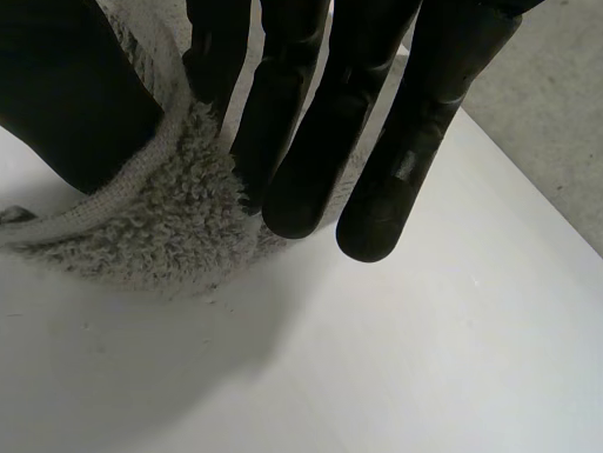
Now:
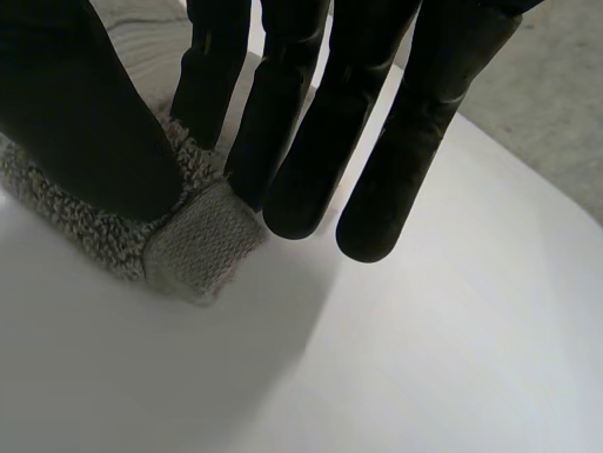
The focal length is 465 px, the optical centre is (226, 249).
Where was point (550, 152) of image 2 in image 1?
out of view
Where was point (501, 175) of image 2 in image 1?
out of view
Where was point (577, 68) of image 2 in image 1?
out of view
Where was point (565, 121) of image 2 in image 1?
out of view
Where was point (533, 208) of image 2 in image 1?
out of view
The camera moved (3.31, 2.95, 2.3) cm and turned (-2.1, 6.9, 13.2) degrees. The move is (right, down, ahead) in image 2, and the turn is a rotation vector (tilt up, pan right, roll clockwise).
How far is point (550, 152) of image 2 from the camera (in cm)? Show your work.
Match in image 1: out of view, so can't triangulate
Depth by eye ≈ 54.4 cm
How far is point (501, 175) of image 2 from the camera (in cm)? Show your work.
Match in image 1: out of view, so can't triangulate
Depth by eye ≈ 46.8 cm
